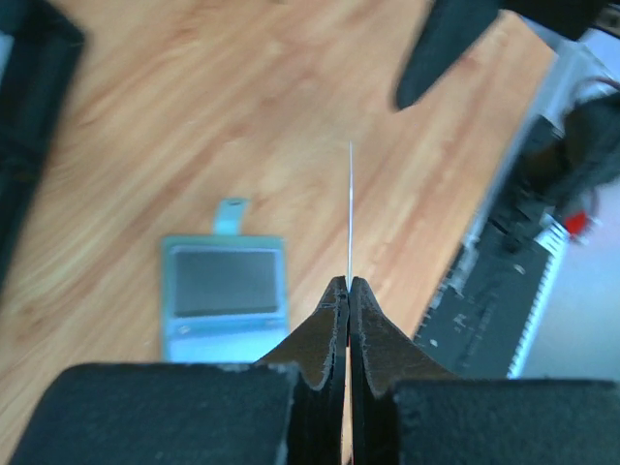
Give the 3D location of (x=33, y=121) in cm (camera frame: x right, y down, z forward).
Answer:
(-19.9, -8.0, 32.3)

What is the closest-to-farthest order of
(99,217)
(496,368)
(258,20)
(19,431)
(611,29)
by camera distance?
1. (611,29)
2. (19,431)
3. (99,217)
4. (496,368)
5. (258,20)

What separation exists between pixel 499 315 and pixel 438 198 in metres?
0.149

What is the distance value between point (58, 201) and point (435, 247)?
355 millimetres

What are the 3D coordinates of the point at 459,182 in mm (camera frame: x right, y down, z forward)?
(180, -60, 489)

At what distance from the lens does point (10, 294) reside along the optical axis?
32.5 centimetres

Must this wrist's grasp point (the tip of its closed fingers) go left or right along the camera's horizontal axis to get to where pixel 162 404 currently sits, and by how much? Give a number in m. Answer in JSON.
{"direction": "left", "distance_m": 0.025}

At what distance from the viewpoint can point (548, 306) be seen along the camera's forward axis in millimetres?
477

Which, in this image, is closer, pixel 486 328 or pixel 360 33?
pixel 486 328

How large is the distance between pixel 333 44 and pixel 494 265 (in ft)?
1.041

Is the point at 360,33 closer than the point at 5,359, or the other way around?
the point at 5,359

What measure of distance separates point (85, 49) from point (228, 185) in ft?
0.519

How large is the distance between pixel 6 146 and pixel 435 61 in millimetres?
292

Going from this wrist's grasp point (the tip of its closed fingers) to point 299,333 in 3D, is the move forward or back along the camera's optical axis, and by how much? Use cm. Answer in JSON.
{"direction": "back", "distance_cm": 5.5}

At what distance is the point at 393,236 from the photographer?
44.0cm

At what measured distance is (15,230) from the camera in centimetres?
31.0

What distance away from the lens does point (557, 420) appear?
2.9cm

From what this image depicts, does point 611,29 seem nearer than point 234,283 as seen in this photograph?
Yes

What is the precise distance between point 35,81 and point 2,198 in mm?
92

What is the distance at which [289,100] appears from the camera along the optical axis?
0.445m

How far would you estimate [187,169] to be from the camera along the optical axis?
0.391 m

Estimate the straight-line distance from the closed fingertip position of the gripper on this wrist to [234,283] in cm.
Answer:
23.5

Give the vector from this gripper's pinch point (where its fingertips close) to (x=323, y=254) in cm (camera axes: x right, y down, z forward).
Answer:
(0.0, 0.2, 26.1)

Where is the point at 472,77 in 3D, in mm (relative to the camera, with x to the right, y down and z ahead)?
(219, -209, 544)

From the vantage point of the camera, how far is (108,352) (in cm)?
33.3

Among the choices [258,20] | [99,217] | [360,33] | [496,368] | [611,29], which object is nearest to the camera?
[611,29]

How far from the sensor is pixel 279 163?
421mm
